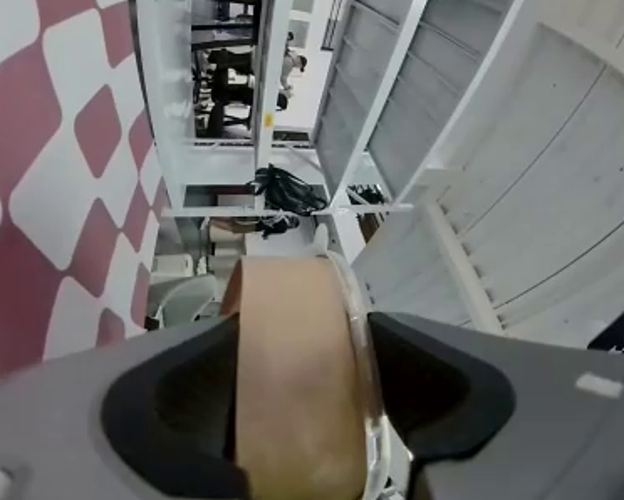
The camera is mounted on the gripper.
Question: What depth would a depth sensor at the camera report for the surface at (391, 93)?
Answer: 148 cm.

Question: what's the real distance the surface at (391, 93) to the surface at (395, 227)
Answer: 195 cm.

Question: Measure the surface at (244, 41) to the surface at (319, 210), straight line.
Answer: 150 cm.

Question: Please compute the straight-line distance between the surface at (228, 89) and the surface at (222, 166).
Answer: 131 cm.

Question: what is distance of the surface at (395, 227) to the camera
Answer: 318 cm.

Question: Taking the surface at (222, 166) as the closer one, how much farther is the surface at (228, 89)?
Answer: 62 cm.

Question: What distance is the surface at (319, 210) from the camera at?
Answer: 146 cm.

